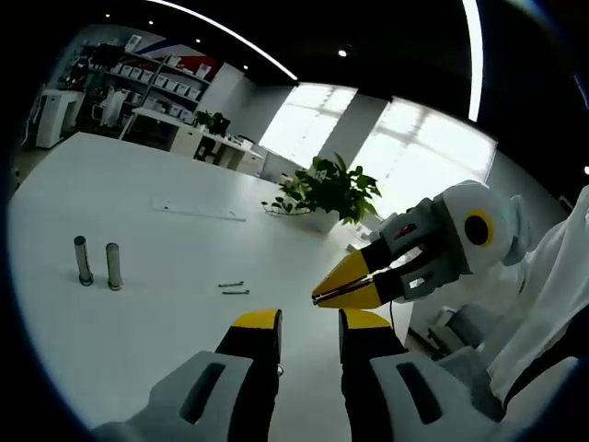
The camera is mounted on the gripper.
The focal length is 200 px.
- Check if pixel x=245, y=273 is closer to camera than pixel x=323, y=139.
= yes
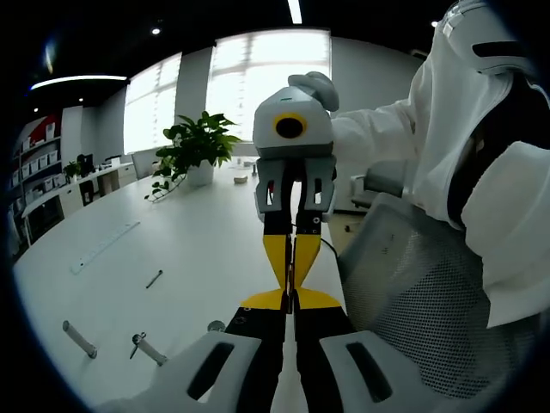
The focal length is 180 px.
- Check if pixel x=155, y=323 is closer to camera than pixel x=322, y=268.
= yes
